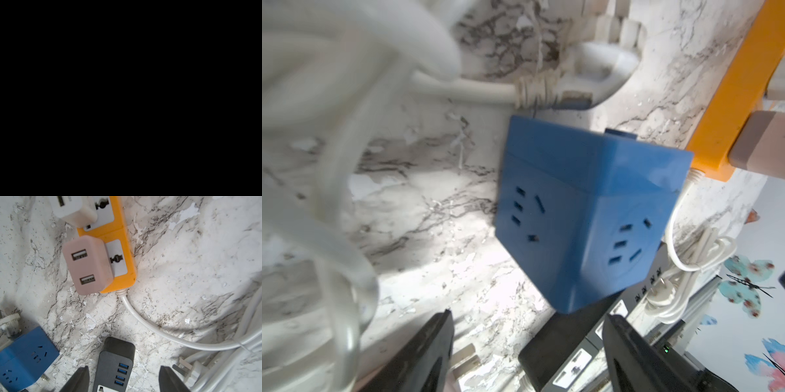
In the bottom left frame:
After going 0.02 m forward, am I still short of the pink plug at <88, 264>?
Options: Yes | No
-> Yes
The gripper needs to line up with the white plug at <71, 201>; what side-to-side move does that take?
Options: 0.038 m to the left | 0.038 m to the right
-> 0.038 m to the left
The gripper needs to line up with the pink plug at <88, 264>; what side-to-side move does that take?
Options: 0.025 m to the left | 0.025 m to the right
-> 0.025 m to the left
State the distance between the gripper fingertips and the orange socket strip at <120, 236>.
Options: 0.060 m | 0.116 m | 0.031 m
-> 0.116 m
